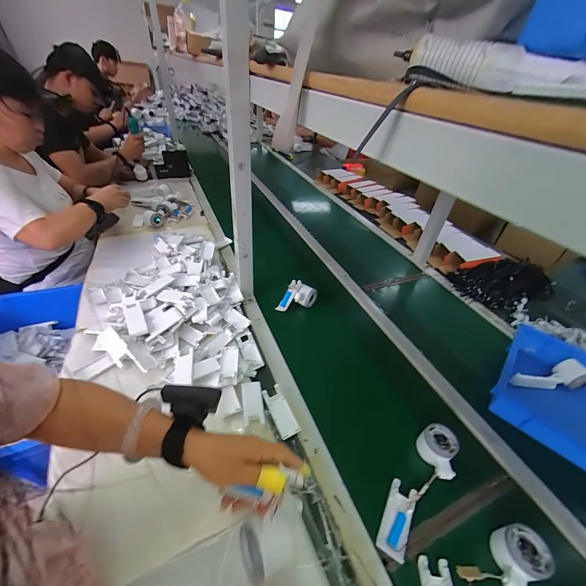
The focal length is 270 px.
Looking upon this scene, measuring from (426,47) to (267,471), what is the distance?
0.48 m

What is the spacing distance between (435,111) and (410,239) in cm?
108.7

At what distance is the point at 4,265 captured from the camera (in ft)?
2.89

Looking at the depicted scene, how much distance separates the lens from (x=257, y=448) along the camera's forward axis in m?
0.32

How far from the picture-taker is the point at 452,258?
1030 millimetres

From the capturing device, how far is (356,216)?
1.40m

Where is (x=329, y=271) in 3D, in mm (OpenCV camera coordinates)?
(129, -77, 967)

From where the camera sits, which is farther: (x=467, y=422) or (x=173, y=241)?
(x=173, y=241)

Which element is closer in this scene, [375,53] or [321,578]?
[375,53]

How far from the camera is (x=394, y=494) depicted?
46.5 centimetres

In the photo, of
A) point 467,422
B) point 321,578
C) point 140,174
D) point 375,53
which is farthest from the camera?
point 140,174

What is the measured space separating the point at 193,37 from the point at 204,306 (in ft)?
2.89

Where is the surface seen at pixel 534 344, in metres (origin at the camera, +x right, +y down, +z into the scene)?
(0.620, 0.131, 0.699)

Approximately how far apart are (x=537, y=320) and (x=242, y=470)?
37.68 inches

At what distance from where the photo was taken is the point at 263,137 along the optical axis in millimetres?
2358

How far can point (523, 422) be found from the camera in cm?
57.8

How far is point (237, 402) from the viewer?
21.57 inches

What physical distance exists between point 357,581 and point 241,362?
404 mm

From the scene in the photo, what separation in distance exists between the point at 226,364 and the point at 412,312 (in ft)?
2.07

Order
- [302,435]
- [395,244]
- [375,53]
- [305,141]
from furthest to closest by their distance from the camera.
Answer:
1. [305,141]
2. [395,244]
3. [302,435]
4. [375,53]

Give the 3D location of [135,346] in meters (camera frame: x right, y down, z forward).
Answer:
(-0.348, 0.118, 0.602)

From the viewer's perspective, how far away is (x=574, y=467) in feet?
1.72

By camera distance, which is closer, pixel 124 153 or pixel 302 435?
pixel 302 435
